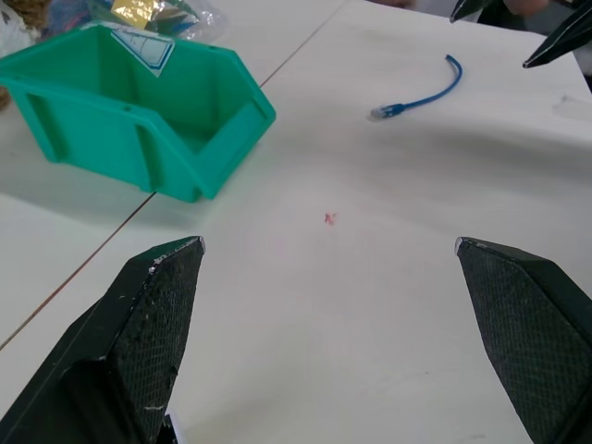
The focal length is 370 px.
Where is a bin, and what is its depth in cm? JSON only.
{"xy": [139, 129], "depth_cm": 22.7}
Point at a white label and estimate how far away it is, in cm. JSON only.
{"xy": [149, 45], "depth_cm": 29.7}
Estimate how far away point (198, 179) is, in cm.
24.2
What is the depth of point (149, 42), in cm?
29.5
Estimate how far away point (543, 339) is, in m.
0.067
